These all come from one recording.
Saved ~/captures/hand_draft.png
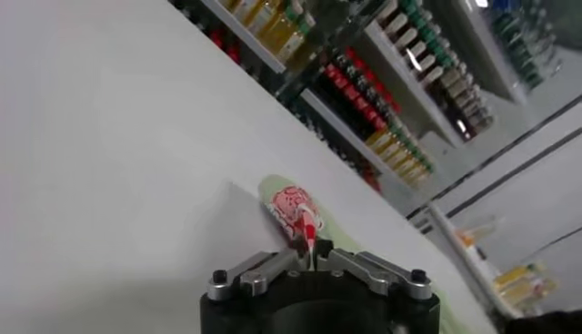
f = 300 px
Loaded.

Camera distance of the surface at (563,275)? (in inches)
123.8 inches
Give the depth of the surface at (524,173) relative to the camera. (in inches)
98.1 inches
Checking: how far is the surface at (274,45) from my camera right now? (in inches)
46.4 inches
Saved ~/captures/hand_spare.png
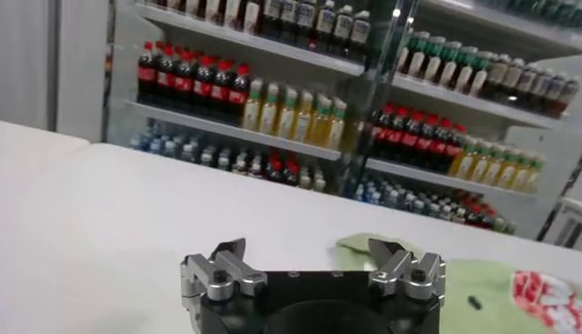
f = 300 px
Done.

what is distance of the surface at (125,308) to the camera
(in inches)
9.3 inches
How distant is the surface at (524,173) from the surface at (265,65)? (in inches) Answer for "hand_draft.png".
94.6 inches
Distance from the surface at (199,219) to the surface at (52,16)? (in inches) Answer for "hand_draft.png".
7.4 inches
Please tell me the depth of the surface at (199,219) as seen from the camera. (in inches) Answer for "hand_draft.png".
8.1 inches
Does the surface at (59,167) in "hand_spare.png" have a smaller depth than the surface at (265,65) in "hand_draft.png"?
Yes
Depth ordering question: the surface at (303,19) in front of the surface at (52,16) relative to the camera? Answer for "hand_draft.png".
No
